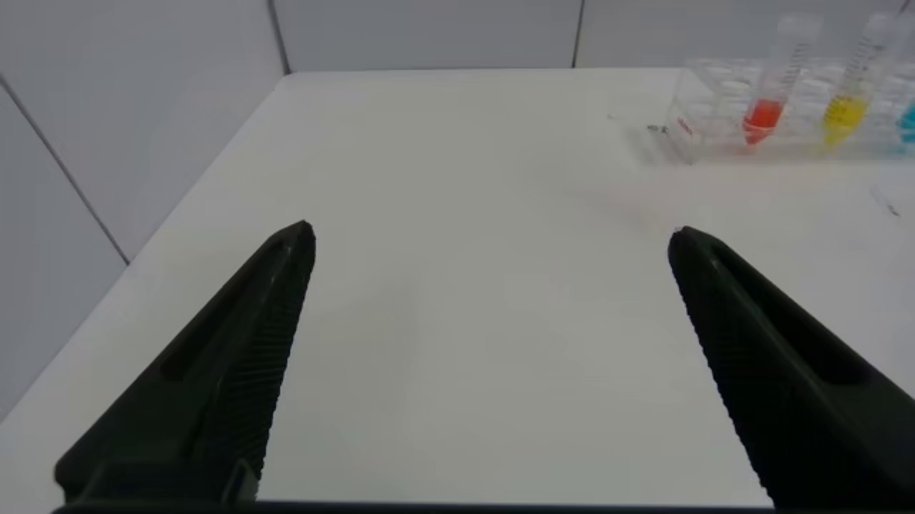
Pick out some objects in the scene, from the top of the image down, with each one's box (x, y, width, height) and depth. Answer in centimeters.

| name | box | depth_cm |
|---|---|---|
| tube with red liquid | [742, 13, 80, 133] | 41.1 |
| tube with yellow liquid | [822, 13, 93, 134] | 38.0 |

